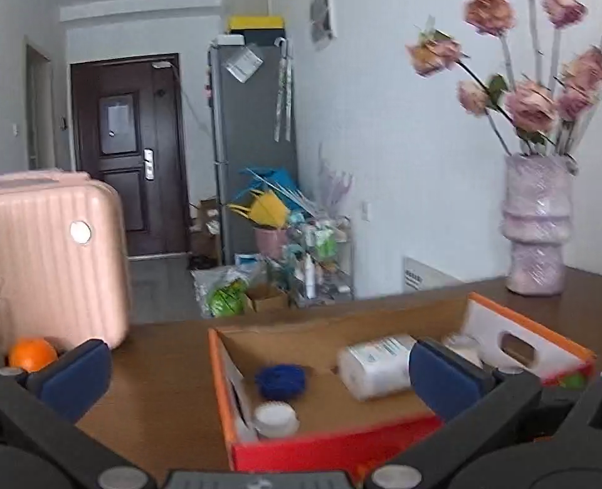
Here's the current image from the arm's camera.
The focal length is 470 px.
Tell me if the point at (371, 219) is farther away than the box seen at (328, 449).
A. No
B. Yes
B
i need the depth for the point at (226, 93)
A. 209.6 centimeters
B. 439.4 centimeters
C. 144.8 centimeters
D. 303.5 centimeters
D
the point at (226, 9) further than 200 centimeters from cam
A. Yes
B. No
A
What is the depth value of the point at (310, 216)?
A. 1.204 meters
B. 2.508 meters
B
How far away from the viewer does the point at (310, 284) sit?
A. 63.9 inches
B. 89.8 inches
B
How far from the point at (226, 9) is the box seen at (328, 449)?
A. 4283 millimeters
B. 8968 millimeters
A
